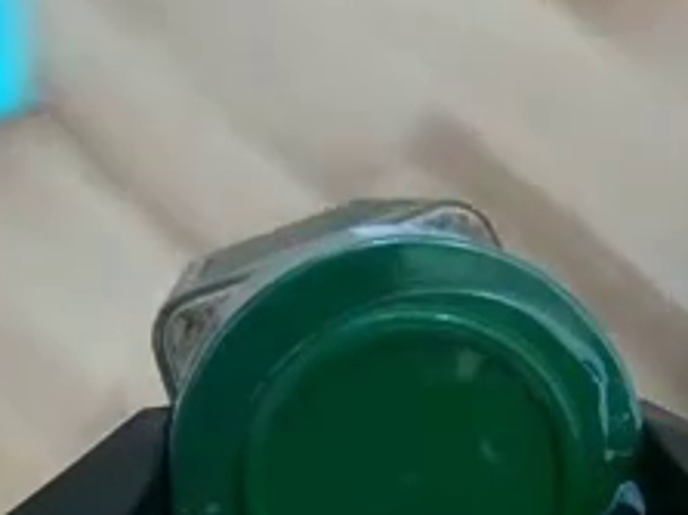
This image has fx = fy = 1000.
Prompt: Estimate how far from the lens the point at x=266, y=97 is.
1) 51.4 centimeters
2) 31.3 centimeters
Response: 2

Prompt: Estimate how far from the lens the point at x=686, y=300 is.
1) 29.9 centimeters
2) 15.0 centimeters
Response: 1

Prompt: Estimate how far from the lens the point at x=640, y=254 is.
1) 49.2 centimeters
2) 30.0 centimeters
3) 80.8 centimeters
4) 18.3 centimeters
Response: 2

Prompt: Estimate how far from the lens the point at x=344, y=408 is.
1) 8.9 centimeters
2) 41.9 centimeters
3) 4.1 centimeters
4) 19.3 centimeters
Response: 1

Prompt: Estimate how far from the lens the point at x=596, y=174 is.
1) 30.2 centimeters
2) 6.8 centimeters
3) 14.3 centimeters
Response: 1

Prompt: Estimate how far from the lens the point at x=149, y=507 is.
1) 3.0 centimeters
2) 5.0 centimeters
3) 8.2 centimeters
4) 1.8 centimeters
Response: 3

